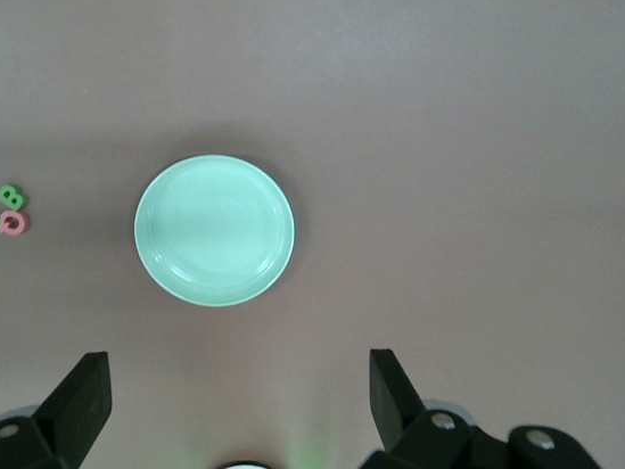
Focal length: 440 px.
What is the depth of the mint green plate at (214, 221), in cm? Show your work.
True size ≈ 19.7 cm
Opposite edges: (134, 230), (294, 230)
Size in the image = 294 - 134 = 160 px
Distance = focal length · true size / size in the image = 440 · 19.7 / 160 = 54.2 cm
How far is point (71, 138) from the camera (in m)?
0.539
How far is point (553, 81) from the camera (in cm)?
52.9
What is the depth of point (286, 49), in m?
0.517
